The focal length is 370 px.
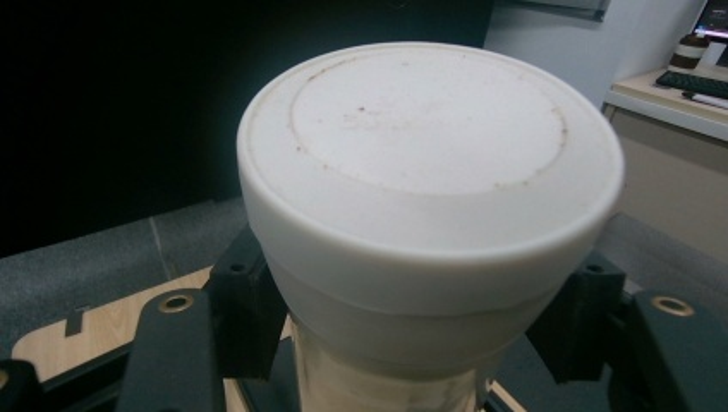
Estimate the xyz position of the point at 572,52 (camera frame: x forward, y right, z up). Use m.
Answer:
(1.250, 0.706, 0.517)

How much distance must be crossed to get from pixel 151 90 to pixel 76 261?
2.753 ft

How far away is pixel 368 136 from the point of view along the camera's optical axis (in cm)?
6.0

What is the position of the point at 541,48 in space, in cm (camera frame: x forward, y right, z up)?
(133.8, 64.3, 56.5)

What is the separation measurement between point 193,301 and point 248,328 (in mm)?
14

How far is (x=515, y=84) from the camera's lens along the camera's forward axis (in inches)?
2.87

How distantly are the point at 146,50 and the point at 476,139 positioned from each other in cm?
136.1

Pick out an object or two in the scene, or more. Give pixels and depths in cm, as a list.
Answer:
- lid (430, 155): 5.7 cm

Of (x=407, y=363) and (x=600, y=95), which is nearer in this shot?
(x=407, y=363)

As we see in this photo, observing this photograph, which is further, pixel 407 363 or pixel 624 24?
pixel 624 24

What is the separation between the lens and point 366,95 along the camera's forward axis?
6.9 centimetres

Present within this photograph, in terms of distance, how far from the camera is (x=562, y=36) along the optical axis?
1265 millimetres

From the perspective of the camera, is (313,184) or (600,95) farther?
(600,95)

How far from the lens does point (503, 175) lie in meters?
0.05

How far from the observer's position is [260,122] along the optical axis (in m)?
0.06

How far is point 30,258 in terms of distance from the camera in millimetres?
1507

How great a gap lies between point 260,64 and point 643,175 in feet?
4.44

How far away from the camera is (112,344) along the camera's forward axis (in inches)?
20.39
